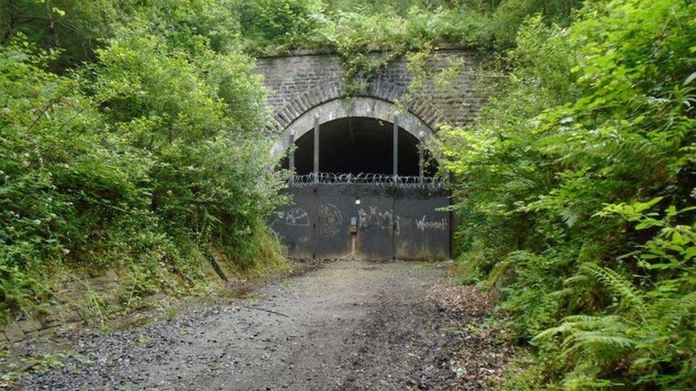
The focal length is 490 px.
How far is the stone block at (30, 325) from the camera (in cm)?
449.6
